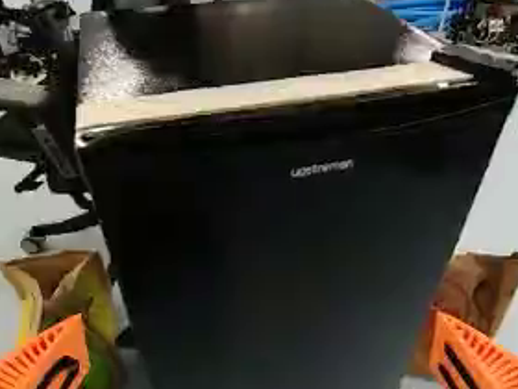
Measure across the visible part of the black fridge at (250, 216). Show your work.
Actual span: about 45.5 cm
Endpoints: (112, 259), (495, 143)
Span in pixels = sqrt((495 - 112)^2 + (259 - 143)^2) = 400 px
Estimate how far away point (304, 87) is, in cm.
46.7
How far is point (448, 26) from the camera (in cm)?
278.6
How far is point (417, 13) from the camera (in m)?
3.002
